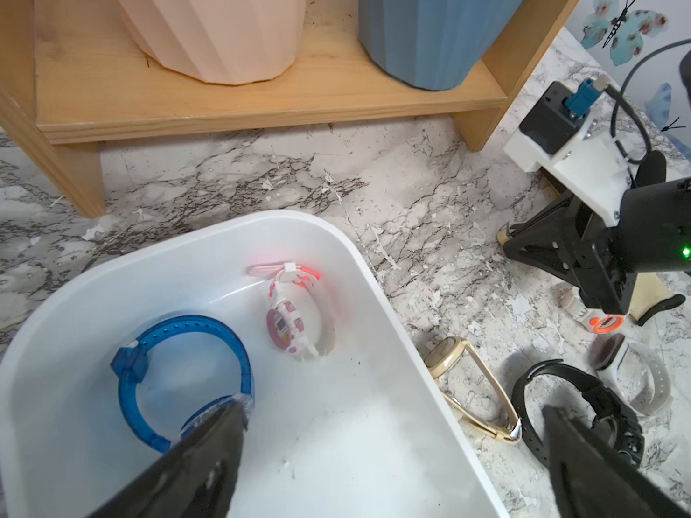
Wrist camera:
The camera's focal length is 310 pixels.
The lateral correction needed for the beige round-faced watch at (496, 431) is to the right.
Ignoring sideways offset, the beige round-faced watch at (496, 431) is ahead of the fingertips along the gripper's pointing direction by 3.2 inches.
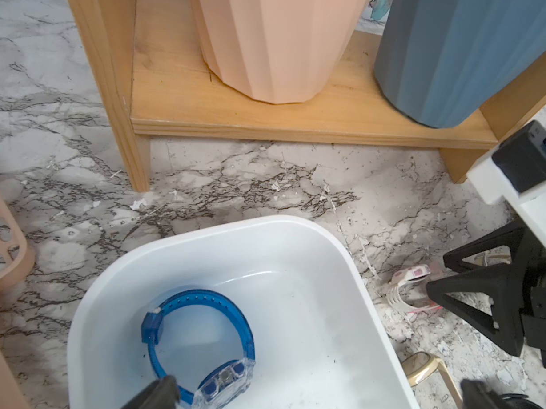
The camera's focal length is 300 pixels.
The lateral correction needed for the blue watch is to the left.
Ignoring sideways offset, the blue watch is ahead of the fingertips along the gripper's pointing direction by 2.2 inches.
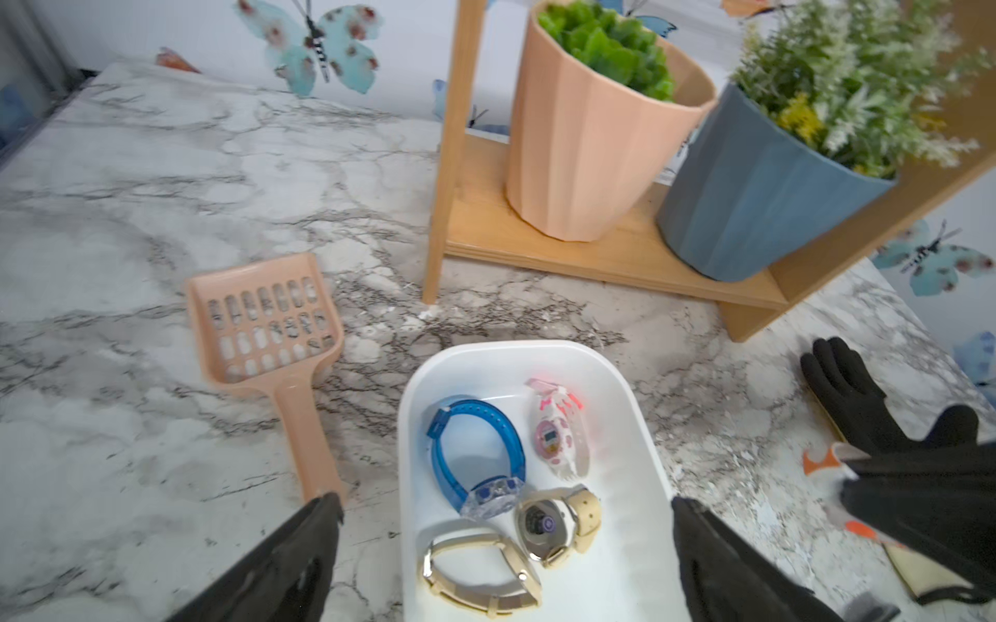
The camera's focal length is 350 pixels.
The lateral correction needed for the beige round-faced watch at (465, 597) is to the left.
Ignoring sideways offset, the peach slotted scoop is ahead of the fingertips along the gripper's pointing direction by 7.2 inches.
